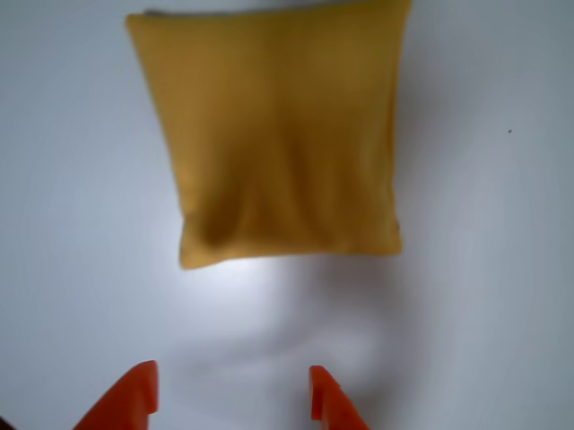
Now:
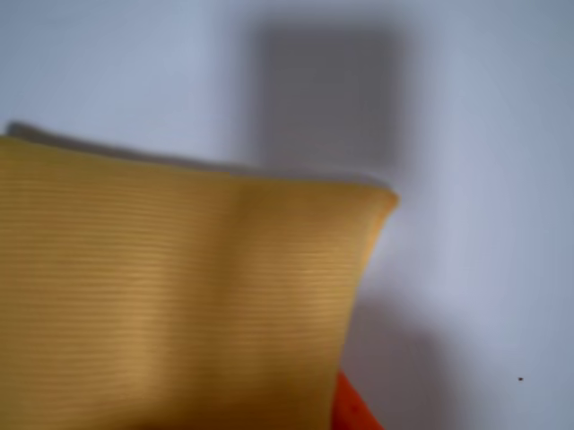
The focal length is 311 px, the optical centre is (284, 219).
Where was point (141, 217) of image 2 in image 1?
[243, 59]
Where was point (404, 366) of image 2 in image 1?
[412, 137]
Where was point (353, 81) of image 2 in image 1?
out of view
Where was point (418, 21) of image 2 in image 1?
out of view
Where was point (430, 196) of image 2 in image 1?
[424, 13]
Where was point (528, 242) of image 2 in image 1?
[499, 36]
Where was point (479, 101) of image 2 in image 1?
out of view
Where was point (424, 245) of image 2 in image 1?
[421, 50]
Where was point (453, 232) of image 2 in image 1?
[442, 37]
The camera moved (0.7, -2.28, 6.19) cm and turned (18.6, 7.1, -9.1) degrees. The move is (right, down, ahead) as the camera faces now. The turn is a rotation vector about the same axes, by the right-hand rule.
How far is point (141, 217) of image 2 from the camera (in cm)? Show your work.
In image 1: (243, 59)
Lens distortion: small
With the camera's turn undone = (243, 59) rotated by (-18.6, -7.1, 9.1) degrees = (226, 163)
Disparity in x = 226 − 141 = 85 px
Pixels from centre = 226 − 284 = -58 px
Depth = (focal length × move right − pixels from centre × move ahead) / disparity = (311 × 0.7 − (-58) × 6.19) / 85 = (217.7 − (-359.02)) / 85 = 576.72 / 85 = 6.8 cm
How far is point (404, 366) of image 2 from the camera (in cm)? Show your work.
In image 1: (412, 137)
Lens distortion: small
With the camera's turn undone = (412, 137) rotated by (-18.6, -7.1, 9.1) degrees = (369, 258)
Disparity in y = 258 − 366 = -108 px
Pixels from centre = 258 − 219 = 39 px
Depth = (focal length × move down − pixels from centre × move ahead) / disparity = (311 × (-2.28) − 39 × 6.19) / (-108) = (-709.08 − 241.41) / (-108) = -950.49 / (-108) = 8.8 cm
